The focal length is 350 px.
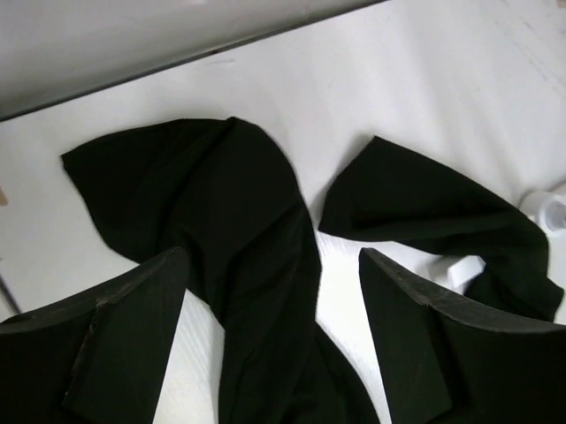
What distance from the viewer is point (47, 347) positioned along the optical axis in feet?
0.21

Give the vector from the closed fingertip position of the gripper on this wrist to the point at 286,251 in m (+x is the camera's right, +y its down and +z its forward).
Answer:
(0.006, 0.017, 0.186)

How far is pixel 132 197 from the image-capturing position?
0.30 m

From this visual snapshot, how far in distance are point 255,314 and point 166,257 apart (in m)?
0.22

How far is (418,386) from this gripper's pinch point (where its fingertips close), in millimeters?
80

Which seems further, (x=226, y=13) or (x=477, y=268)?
(x=477, y=268)

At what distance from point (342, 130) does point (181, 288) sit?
0.872ft

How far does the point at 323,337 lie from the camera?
0.35m

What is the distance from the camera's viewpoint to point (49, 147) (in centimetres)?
28.0

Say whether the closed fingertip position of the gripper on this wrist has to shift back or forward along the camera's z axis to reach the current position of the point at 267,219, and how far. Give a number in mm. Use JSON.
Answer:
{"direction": "forward", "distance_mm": 185}

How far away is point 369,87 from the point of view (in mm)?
362

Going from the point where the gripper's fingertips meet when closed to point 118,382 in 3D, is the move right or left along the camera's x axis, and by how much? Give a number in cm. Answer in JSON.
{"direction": "left", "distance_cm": 3.7}

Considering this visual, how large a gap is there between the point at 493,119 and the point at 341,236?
241 mm

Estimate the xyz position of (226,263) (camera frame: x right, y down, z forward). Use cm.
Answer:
(-5.5, 4.4, 32.5)

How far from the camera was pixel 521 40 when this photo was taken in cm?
41.6

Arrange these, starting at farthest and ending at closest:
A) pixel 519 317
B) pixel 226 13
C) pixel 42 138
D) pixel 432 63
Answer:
pixel 432 63 → pixel 226 13 → pixel 42 138 → pixel 519 317

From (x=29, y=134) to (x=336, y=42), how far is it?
0.952 feet

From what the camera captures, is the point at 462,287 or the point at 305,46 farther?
the point at 462,287

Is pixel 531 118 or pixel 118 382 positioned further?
pixel 531 118

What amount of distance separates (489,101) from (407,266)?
222 millimetres

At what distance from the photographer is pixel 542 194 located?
0.43 metres

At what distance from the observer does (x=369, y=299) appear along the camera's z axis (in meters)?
0.13

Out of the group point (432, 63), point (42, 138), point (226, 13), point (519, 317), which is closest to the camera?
point (519, 317)

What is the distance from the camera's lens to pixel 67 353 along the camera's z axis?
0.07m

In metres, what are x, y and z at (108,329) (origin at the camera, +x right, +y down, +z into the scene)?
(-0.043, 0.028, 0.084)

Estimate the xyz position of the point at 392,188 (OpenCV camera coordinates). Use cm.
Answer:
(11.5, -3.1, 37.3)

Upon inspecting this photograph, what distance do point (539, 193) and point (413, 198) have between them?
7.47 inches
